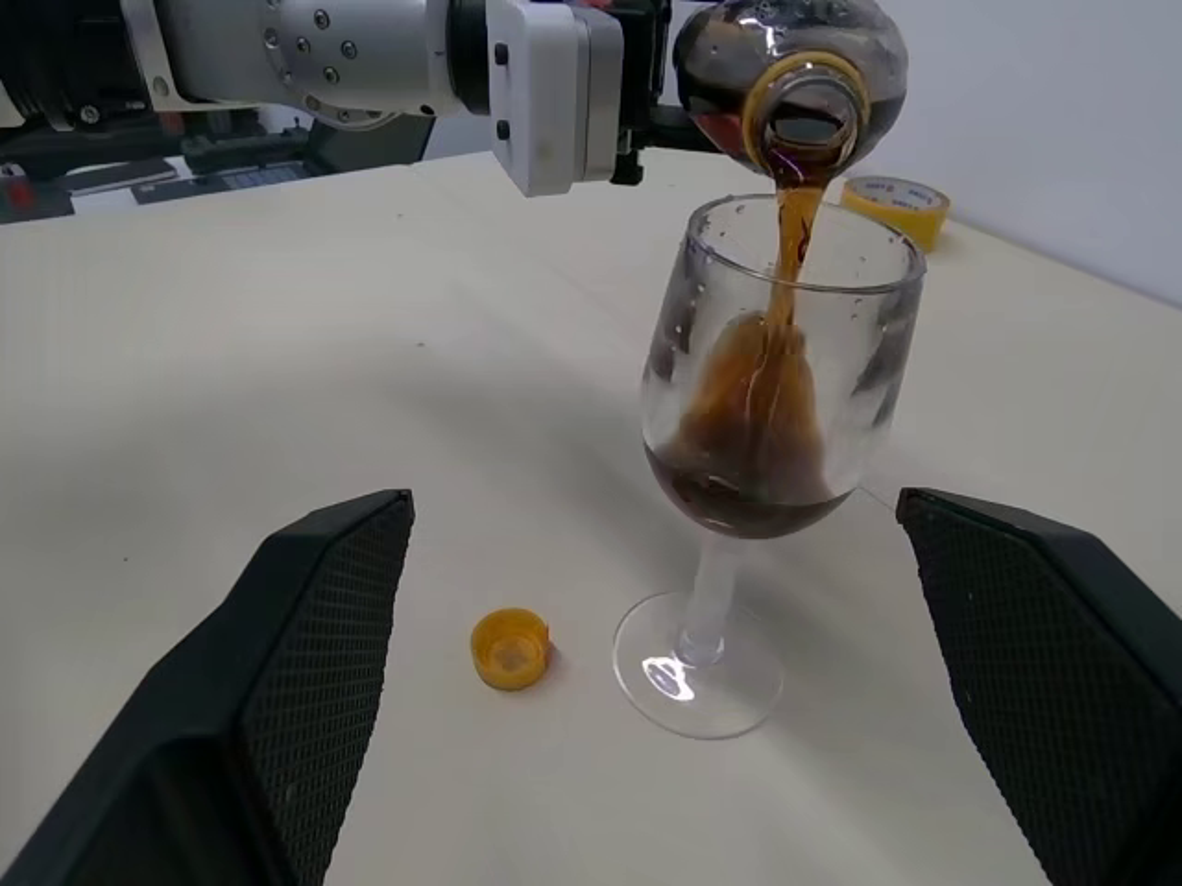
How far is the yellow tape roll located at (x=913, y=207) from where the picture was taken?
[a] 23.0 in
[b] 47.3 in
[a]
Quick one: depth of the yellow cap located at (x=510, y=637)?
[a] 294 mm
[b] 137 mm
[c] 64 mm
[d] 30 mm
[a]
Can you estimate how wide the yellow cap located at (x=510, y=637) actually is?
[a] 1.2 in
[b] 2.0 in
[a]
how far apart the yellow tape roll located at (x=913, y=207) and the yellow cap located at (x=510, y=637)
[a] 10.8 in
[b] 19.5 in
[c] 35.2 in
[b]
